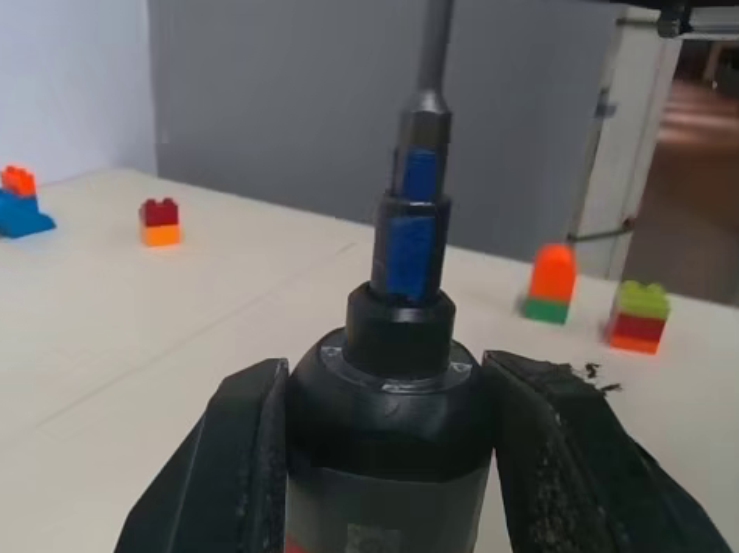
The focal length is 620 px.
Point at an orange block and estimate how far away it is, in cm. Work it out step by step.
Position in the image: (555, 271)
Edge pixels: (549, 300), (560, 245)
Apparent size = √((560 - 549)² + (300 - 245)²) = 56 px
True size ≈ 4.4 cm
Depth = focal length · true size / apparent size = 620 · 4.4 / 56 = 48.7 cm
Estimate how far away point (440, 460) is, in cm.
8.6
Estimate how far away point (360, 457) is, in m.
0.086
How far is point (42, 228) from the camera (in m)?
0.633
